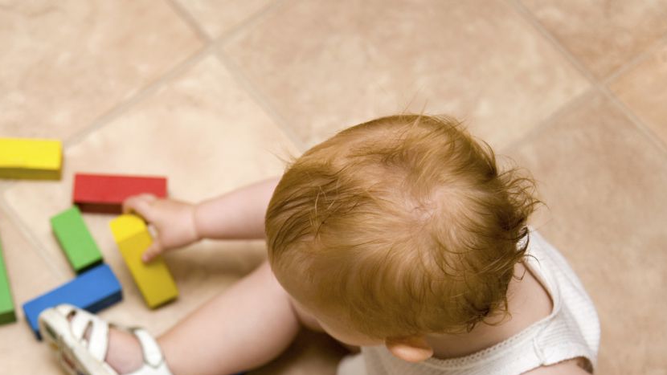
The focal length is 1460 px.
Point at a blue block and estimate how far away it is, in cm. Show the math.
Position in the image: (78, 295)
Opposite edges: (25, 313), (118, 280)
Size in the image = sqrt((118 - 25)**2 + (313 - 280)**2) = 99 px
Physical size ~ 8.6 cm
Distance = focal length * physical size / size in the image = 1460 * 8.6 / 99 = 126.8 cm
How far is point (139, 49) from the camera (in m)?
1.363
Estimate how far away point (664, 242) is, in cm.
130.9
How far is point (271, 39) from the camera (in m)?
1.372
